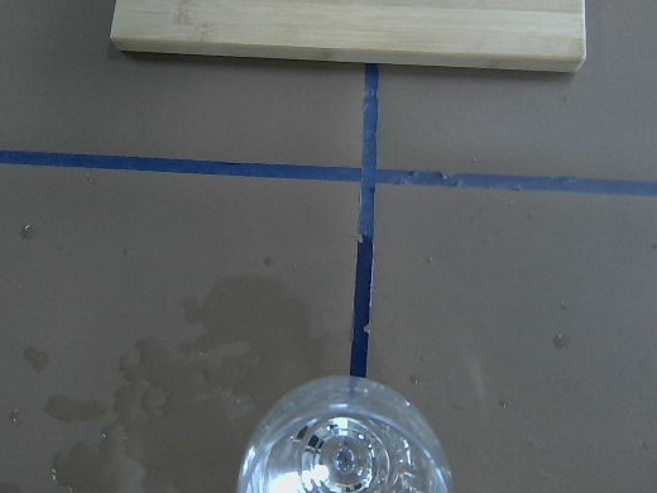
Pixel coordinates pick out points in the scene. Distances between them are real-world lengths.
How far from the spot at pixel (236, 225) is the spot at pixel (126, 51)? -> 15.7 centimetres.
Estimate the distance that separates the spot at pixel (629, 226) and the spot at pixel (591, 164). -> 4.7 centimetres.
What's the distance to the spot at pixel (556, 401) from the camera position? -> 36.5 centimetres.
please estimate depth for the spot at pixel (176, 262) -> 38.8 centimetres.
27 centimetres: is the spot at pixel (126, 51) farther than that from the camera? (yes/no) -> Yes.
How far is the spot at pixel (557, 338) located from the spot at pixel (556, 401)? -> 3.8 centimetres.
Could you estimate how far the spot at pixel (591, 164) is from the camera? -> 39.2 centimetres.
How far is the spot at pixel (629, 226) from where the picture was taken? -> 38.3 centimetres.
